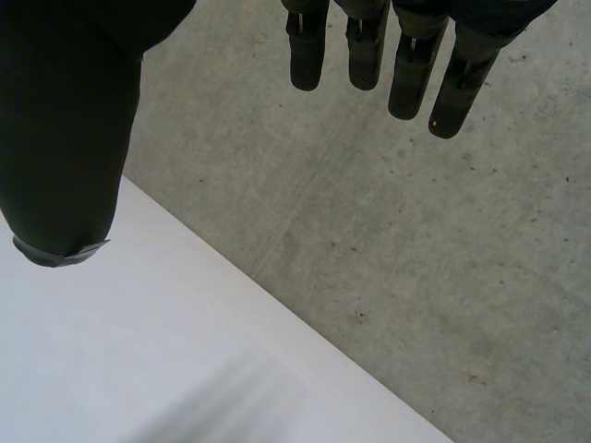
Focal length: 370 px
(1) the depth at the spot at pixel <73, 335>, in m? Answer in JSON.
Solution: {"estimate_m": 0.349}
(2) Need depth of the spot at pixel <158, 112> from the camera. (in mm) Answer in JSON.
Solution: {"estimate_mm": 813}
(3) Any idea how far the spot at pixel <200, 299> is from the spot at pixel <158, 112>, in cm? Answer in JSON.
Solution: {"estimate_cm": 47.8}
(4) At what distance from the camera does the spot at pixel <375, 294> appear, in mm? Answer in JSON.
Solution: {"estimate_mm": 647}
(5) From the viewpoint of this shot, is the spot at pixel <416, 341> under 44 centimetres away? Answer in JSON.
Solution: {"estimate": false}
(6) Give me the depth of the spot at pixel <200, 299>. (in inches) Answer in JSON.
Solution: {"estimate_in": 21.4}
